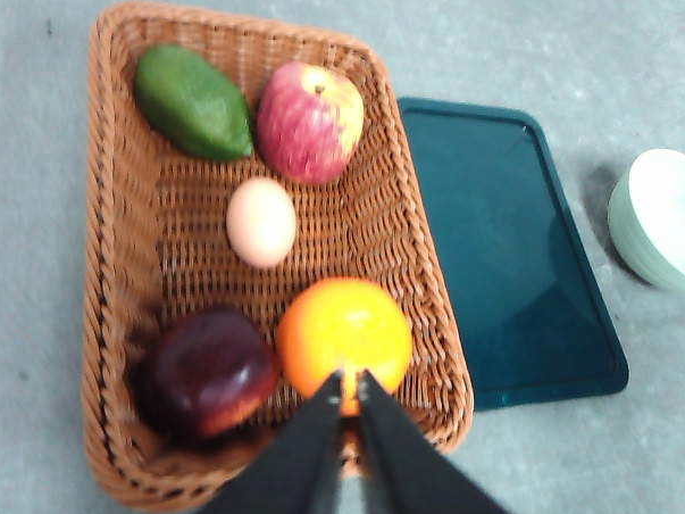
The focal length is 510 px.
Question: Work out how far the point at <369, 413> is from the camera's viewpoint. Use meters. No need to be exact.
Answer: around 0.10 m

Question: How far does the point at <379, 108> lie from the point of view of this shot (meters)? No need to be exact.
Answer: around 0.37 m

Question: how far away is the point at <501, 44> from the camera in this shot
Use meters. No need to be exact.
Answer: around 0.55 m

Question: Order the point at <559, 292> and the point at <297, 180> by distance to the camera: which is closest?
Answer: the point at <297, 180>

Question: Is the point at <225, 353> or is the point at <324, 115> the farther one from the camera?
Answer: the point at <324, 115>

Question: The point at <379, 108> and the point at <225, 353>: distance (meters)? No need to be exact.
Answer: around 0.21 m

